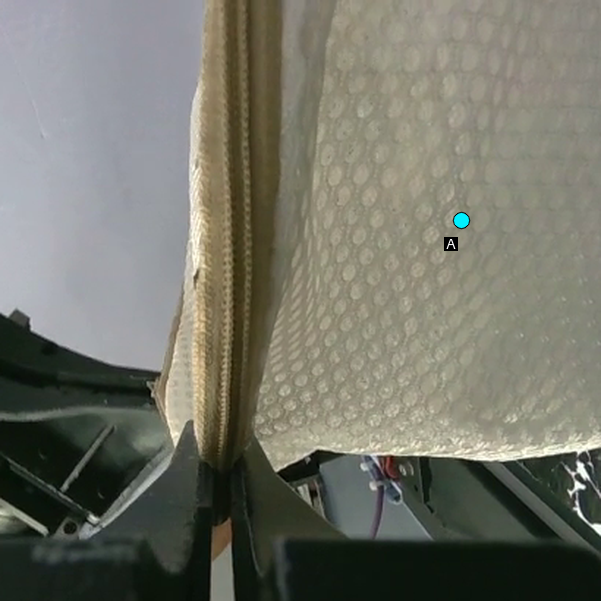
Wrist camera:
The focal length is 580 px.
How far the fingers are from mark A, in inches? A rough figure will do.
3 in, roughly.
